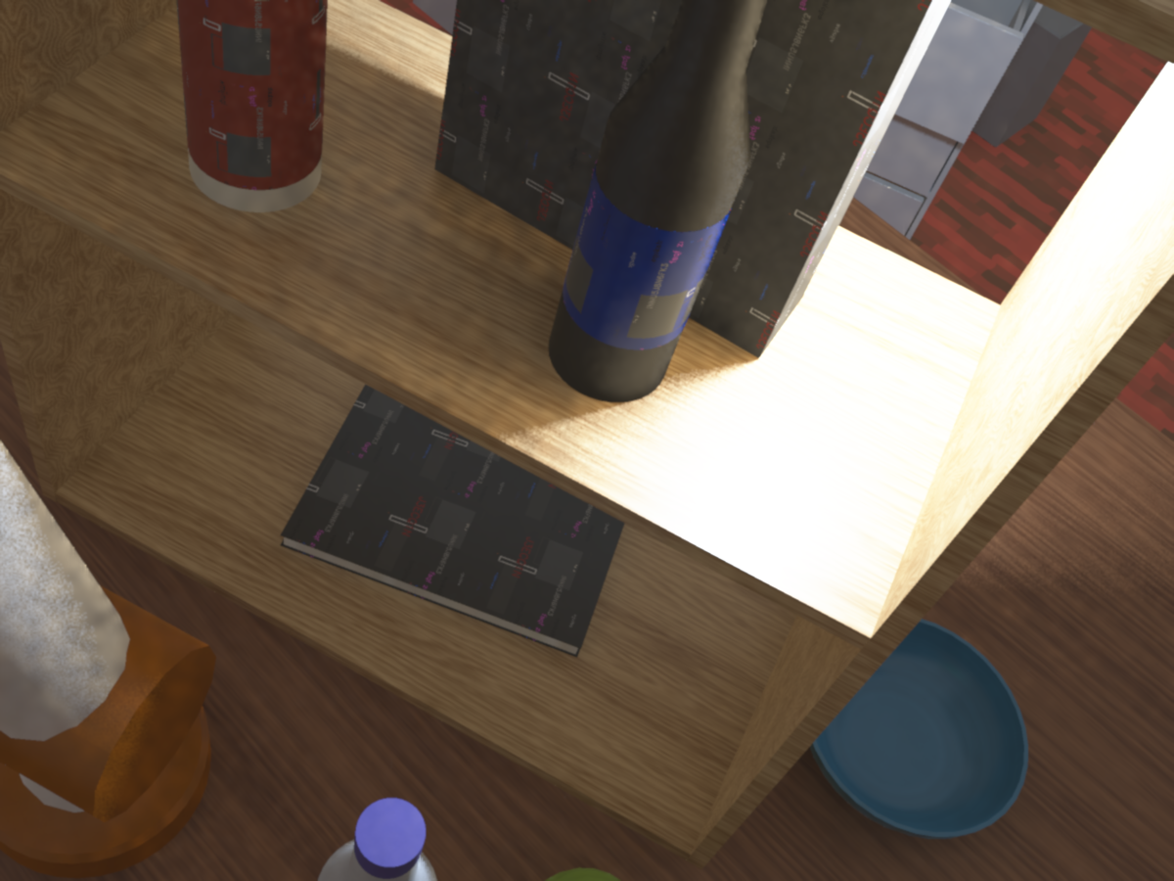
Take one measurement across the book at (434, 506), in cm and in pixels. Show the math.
Physical size ~ 21.8 cm
Opposite edges: (320, 464), (607, 572)
Size in pixels = sqrt((607 - 320)**2 + (572 - 464)**2) = 307 px
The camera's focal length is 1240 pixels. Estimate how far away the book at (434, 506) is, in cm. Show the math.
Distance from the camera = focal length * physical size / size in pixels = 1240 * 21.8 / 307 = 88.1 cm
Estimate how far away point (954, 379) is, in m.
0.65
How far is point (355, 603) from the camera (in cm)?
83.9
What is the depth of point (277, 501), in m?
0.87
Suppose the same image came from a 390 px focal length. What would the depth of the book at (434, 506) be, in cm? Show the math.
Distance from the camera = focal length * physical size / size in pixels = 390 * 21.8 / 307 = 27.7 cm
